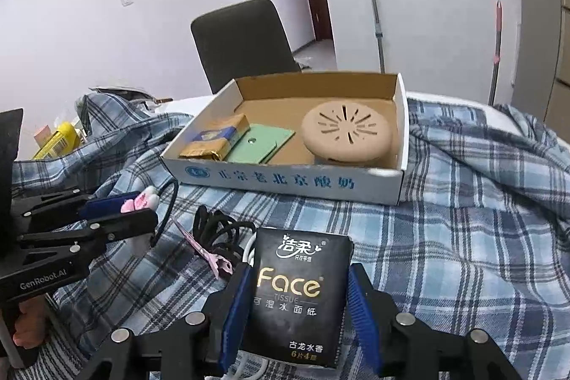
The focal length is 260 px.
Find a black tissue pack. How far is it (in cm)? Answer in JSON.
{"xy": [293, 323], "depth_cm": 10.5}
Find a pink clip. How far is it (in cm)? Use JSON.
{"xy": [216, 262], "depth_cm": 17.5}
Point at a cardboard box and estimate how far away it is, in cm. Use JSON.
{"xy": [275, 100], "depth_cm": 35.8}
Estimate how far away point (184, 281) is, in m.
0.173
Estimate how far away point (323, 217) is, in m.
0.210
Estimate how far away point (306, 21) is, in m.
3.221
